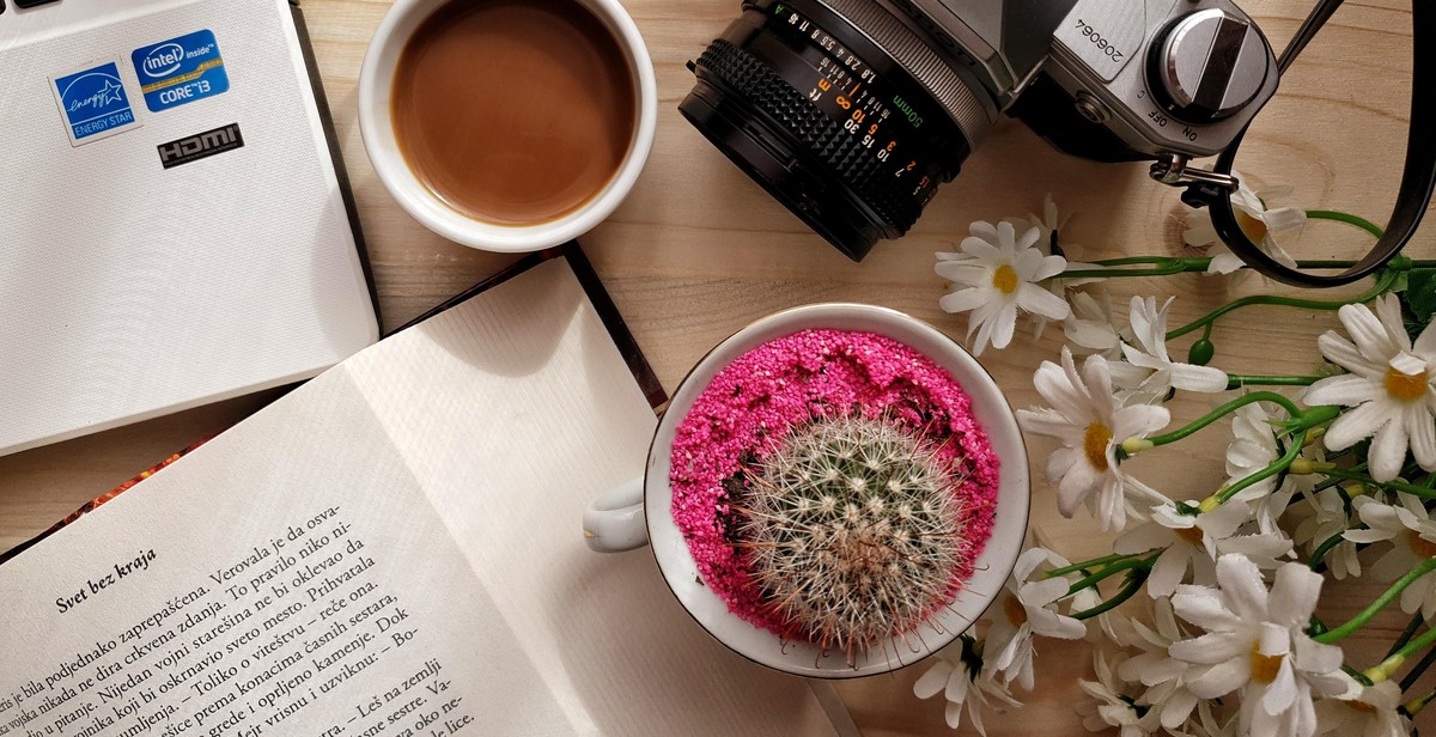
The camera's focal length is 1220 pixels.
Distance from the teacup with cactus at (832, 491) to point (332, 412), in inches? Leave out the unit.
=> 6.1
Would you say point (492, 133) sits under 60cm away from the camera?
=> Yep.
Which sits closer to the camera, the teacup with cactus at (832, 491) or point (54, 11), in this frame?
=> teacup with cactus at (832, 491)
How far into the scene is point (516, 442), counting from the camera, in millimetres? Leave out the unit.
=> 370
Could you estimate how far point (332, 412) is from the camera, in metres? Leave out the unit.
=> 0.360
